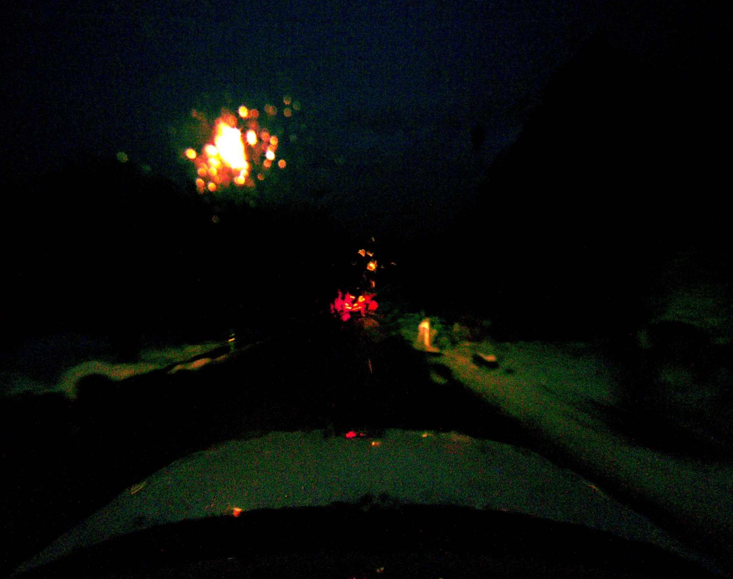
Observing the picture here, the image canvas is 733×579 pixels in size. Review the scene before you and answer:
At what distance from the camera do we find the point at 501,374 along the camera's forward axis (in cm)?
680

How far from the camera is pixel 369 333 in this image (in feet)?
54.8

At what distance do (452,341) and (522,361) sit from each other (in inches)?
232

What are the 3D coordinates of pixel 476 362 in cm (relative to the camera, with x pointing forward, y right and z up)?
(794, 260, -170)

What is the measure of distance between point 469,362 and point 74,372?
35.2ft

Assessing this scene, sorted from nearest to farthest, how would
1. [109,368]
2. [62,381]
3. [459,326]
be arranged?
1. [62,381]
2. [109,368]
3. [459,326]

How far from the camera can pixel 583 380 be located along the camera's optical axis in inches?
230

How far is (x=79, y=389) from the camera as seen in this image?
760 centimetres

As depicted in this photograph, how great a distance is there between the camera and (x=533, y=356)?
8.46 meters

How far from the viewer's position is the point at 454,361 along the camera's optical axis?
8412 millimetres

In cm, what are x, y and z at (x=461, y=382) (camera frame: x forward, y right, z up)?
(633, 181, -175)

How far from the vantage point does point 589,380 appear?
5.82m

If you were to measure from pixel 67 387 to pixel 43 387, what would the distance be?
727 mm

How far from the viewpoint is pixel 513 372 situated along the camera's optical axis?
7.02 m

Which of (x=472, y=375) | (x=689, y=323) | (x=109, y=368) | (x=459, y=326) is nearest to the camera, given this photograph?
(x=689, y=323)

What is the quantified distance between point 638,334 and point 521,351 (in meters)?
5.91

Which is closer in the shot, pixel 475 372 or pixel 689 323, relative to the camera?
pixel 689 323

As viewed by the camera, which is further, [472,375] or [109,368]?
[109,368]

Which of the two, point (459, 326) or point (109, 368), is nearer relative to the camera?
point (109, 368)

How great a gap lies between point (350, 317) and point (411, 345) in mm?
25090

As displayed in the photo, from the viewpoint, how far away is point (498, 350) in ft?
31.8

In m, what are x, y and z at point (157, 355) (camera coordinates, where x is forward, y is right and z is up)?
(12.00, -7.75, -2.43)

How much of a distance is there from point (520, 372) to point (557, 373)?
0.66 m
